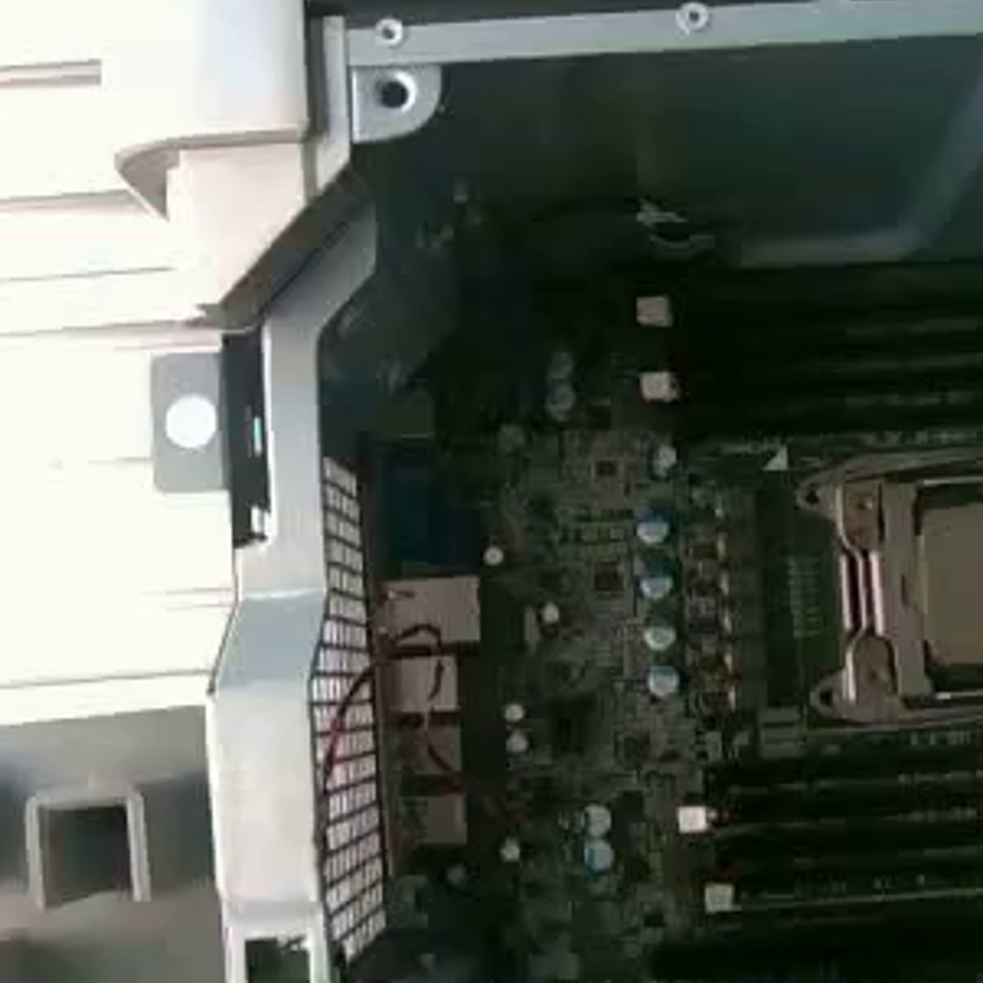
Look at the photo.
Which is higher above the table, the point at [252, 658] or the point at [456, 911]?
the point at [252, 658]
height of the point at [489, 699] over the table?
approximately 1.5 cm
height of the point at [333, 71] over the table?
approximately 16.2 cm
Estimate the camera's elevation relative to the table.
approximately 36.7 cm
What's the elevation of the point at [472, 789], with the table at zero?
approximately 1.7 cm
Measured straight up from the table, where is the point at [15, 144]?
approximately 0.0 cm
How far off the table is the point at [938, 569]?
approximately 1.6 cm
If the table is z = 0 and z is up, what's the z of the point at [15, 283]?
approximately 0.0 cm
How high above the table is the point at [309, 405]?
approximately 14.7 cm
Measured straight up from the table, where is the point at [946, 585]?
approximately 1.5 cm
